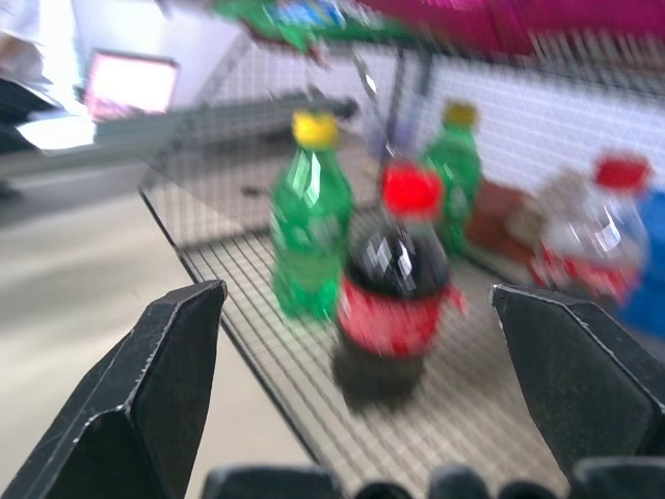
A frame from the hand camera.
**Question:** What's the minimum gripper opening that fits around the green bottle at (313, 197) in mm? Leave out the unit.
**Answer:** 57

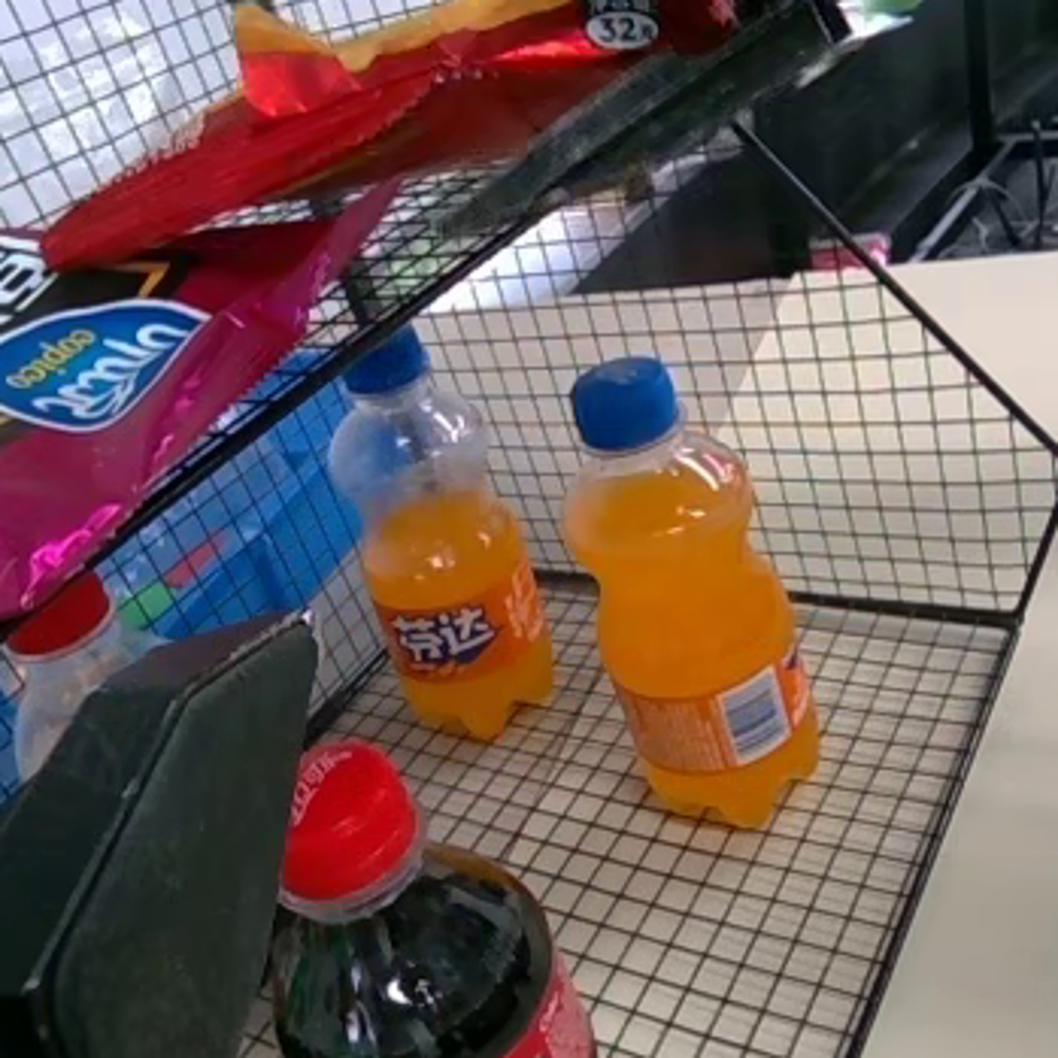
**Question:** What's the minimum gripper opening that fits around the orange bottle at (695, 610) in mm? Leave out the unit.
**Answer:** 54

